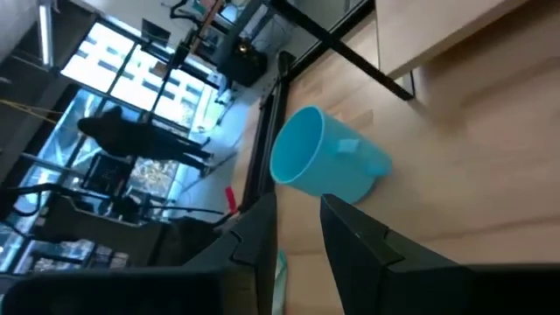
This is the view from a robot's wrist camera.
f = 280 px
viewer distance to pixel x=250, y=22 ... 3.48 m
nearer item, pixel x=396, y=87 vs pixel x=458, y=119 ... pixel x=458, y=119
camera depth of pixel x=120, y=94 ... 4.00 m
